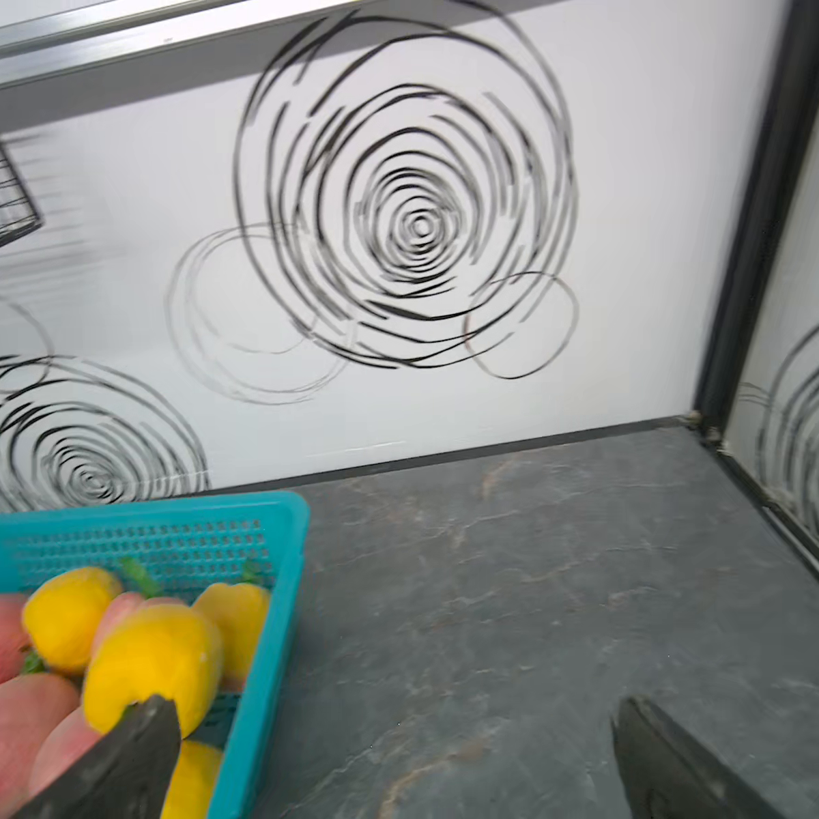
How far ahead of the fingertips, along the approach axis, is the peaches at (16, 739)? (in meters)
About 0.12 m.
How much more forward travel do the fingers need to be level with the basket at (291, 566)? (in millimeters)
178 mm in the pointing direction.
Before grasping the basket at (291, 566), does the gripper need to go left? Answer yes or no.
Yes.
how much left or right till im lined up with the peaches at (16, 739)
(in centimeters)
From here, 26 cm to the left.
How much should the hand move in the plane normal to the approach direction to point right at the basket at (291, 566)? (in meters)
You'd move 0.08 m to the left and 0.15 m down.
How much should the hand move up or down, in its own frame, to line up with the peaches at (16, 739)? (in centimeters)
The gripper should go 23 cm down.
